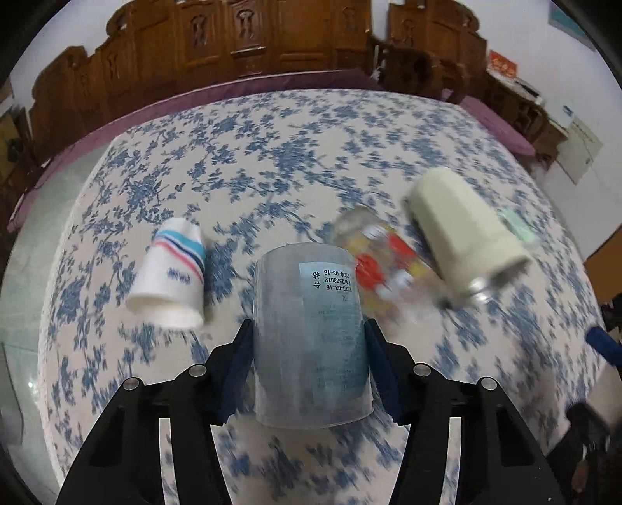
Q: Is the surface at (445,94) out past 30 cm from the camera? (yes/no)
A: yes
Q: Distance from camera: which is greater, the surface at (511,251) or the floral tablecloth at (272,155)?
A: the floral tablecloth at (272,155)
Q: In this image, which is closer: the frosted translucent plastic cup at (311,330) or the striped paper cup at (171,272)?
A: the frosted translucent plastic cup
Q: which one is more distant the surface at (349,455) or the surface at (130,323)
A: the surface at (130,323)
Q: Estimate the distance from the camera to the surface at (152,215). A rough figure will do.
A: 26 cm
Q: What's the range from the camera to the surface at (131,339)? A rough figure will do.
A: 18 cm
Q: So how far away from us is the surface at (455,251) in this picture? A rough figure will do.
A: 18 cm
